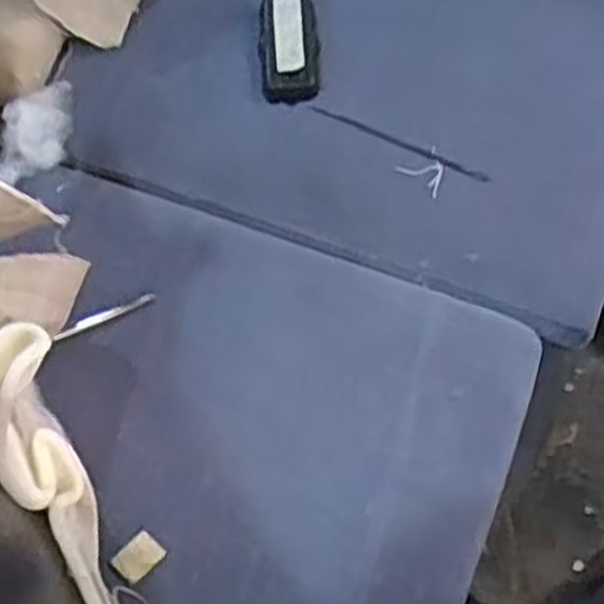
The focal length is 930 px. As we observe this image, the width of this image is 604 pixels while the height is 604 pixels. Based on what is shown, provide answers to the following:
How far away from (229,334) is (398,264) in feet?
0.506

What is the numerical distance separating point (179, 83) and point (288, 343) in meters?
0.273

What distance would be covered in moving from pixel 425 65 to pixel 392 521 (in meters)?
0.557

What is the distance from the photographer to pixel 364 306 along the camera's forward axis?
78.4 centimetres

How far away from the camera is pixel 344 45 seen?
43.38 inches

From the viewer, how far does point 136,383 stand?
2.501ft

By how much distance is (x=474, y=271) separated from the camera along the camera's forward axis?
0.788 metres

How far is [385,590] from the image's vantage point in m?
0.692

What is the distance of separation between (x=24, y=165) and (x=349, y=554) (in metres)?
0.435

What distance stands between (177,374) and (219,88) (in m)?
0.274

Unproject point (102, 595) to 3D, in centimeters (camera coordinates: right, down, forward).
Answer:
(-13.9, 20.5, 63.9)

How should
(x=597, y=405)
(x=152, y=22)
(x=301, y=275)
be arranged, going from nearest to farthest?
(x=301, y=275) → (x=152, y=22) → (x=597, y=405)

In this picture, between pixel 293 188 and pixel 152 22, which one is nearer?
pixel 293 188

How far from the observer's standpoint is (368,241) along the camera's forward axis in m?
0.798

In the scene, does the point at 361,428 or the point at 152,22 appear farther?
the point at 152,22

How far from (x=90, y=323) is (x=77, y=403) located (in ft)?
0.234

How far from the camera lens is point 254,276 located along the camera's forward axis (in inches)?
31.64

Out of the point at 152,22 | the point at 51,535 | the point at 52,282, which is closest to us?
the point at 51,535

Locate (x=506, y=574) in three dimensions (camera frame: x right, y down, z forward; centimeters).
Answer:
(30.8, 41.1, 139.8)

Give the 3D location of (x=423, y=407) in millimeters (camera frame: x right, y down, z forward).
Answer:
(97, 84, 747)

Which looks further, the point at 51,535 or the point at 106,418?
the point at 106,418

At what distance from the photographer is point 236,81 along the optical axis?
86.6cm

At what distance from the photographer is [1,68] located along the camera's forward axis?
2.715 ft
